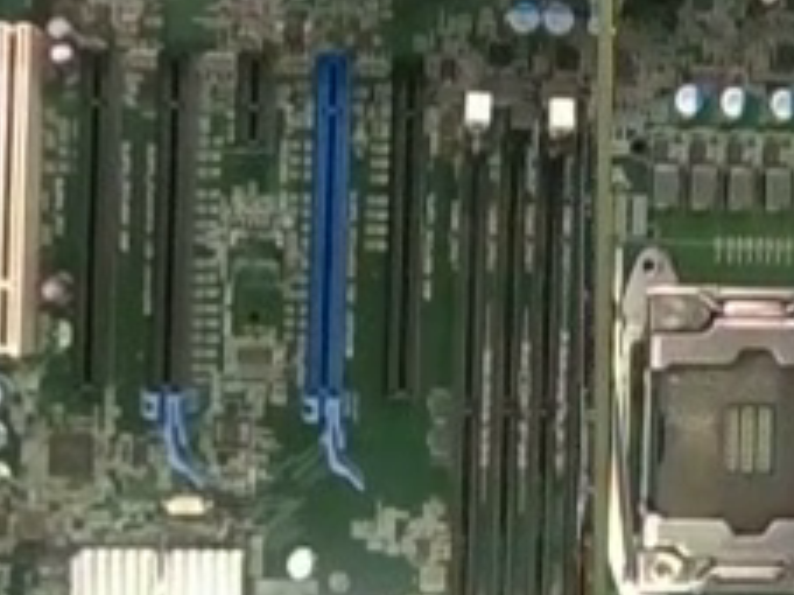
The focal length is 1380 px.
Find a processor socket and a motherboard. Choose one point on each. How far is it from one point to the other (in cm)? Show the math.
Processor socket: pixel (746, 477), depth ≈ 37.9 cm
Motherboard: pixel (257, 222), depth ≈ 37.1 cm
Difference in the image plane ≈ 15.0 cm
Depth difference = 37.9 − 37.1 = 0.8 cm
Total distance = √(difference in the image plane² + depth difference²) = √(15.0² + 0.8²) = 15.0 cm
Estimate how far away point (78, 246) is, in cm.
36.6
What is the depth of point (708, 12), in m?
0.381
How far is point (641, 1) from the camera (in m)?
0.379
